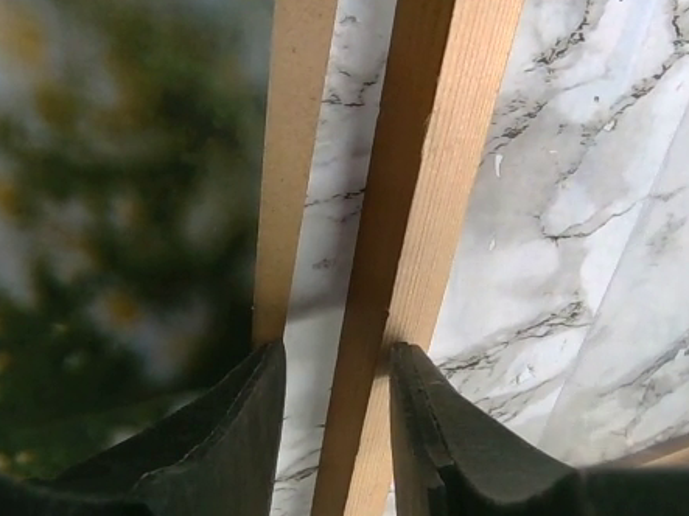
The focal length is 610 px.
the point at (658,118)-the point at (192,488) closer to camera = The point at (192,488)
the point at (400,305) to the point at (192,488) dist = 3 inches
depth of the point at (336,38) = 5 inches
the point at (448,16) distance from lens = 4 inches
